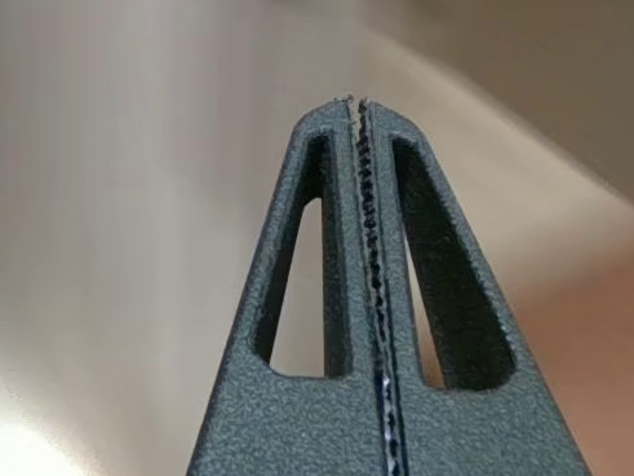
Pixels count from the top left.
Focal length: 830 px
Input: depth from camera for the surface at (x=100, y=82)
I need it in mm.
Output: 557 millimetres.
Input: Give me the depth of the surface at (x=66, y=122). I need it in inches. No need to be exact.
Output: 25 inches.
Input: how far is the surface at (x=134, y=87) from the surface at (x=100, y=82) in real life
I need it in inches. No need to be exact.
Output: 2 inches.
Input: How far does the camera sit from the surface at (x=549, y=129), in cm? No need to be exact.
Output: 103 centimetres.
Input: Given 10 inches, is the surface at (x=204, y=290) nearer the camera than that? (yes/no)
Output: No.
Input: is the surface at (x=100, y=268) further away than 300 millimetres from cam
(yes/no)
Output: Yes.
